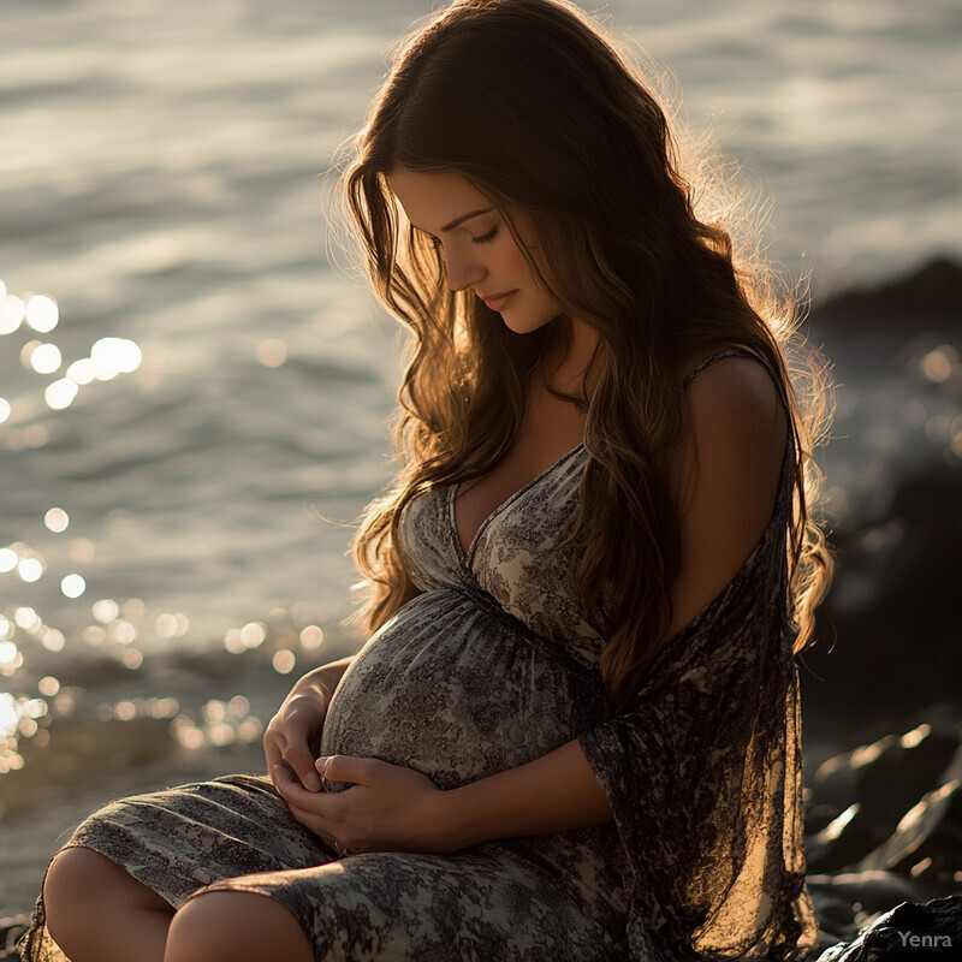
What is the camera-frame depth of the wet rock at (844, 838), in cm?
394.1
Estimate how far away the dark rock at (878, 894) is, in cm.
346.9
